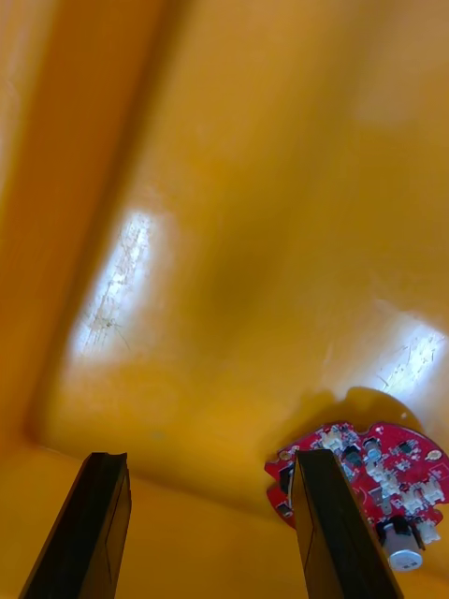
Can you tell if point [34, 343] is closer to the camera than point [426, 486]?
Yep.

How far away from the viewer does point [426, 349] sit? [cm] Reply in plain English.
The distance from the camera to point [426, 349] is 17.1 cm.

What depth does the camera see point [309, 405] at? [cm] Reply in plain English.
Seen from the camera, point [309, 405] lies at a depth of 18.0 cm.

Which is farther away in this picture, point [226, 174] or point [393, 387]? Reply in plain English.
Of point [226, 174] and point [393, 387], the one farther from the camera is point [393, 387].

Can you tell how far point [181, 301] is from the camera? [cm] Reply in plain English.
The range from the camera to point [181, 301] is 16.3 cm.

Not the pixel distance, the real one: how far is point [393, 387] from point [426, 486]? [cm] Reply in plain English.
The 3D distance between point [393, 387] and point [426, 486] comes to 4.9 cm.

